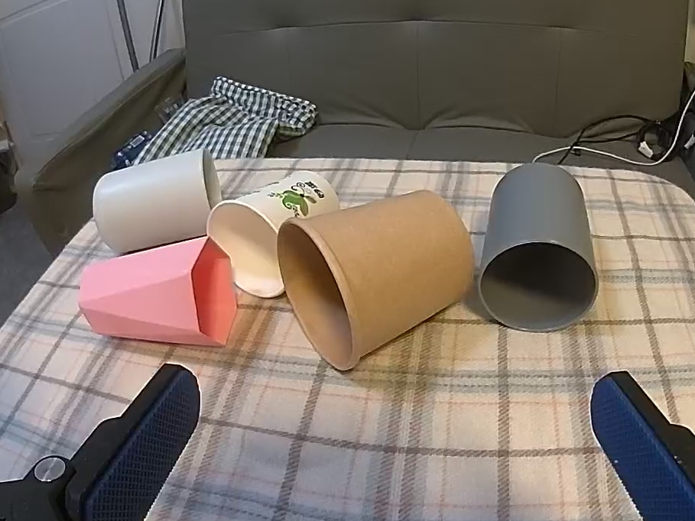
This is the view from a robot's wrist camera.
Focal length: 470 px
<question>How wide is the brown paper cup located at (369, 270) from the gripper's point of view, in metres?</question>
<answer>0.072 m</answer>
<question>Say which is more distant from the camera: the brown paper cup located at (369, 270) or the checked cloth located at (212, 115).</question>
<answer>the checked cloth</answer>
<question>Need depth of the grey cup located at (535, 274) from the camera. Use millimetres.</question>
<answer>313 mm</answer>
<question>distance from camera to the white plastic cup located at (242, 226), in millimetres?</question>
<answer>294 mm</answer>
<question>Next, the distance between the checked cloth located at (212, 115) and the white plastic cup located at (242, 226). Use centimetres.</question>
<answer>73.0 cm</answer>
